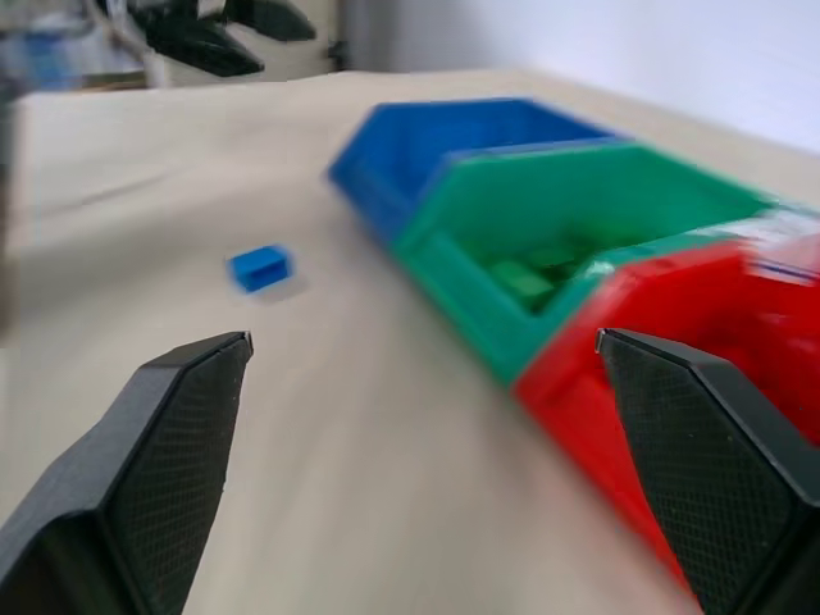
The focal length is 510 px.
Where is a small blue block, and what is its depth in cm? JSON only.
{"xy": [260, 268], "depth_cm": 29.5}
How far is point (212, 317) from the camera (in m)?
0.278
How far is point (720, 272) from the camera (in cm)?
21.6
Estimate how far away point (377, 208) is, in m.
0.316
